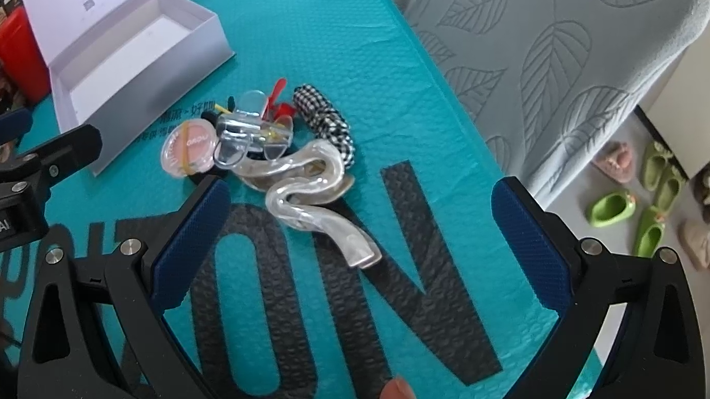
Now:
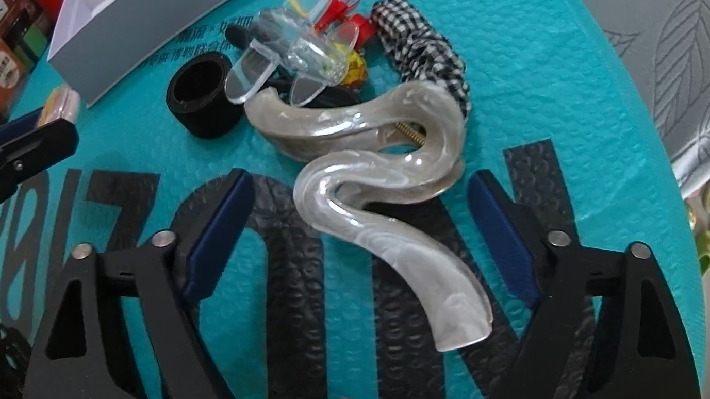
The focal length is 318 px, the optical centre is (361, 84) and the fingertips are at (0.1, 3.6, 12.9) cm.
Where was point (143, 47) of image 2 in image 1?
[135, 128]
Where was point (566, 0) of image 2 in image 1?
[425, 65]
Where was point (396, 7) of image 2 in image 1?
[308, 92]
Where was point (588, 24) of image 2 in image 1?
[439, 81]
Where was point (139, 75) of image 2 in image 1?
[137, 149]
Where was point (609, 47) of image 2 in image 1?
[453, 94]
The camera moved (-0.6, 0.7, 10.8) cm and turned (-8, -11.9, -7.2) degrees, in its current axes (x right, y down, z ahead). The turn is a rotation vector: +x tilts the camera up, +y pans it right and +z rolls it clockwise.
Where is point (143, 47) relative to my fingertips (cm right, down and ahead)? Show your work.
In image 1: (135, 128)
Lens distortion: too large to triangulate
Estimated depth ≈ 20.5 cm
Right of the camera ≈ -17.0 cm
Down from the camera ≈ -3.0 cm
Offset = (right, down, depth) - fingertips = (-17.0, -3.0, 20.5) - (0.1, 3.6, 12.9) = (-17.1, -6.6, 7.6) cm
Between the fingers? no
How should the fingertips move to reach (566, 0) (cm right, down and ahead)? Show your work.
In image 1: (425, 65)
Lens distortion: too large to triangulate
Estimated depth ≈ 16.8 cm
Right of the camera ≈ 13.2 cm
Down from the camera ≈ -5.4 cm
Offset = (right, down, depth) - fingertips = (13.2, -5.4, 16.8) - (0.1, 3.6, 12.9) = (13.1, -9.0, 3.9) cm
Between the fingers? no
